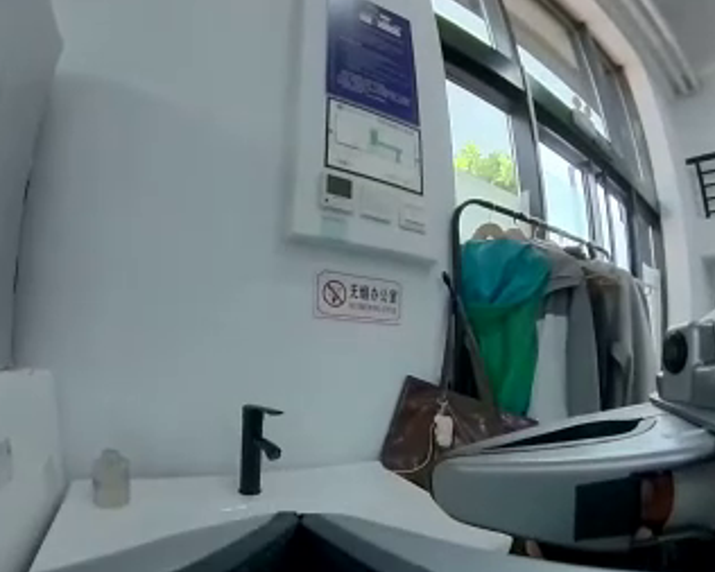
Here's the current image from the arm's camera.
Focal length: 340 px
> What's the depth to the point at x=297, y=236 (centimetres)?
66.9 centimetres
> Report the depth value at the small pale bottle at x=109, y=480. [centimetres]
36.7 centimetres
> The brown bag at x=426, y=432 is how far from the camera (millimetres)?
720 millimetres
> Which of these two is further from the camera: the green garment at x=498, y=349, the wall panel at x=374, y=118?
the green garment
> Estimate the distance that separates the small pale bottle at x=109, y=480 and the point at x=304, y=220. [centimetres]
56.2 centimetres
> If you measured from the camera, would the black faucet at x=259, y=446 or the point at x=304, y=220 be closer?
the black faucet at x=259, y=446
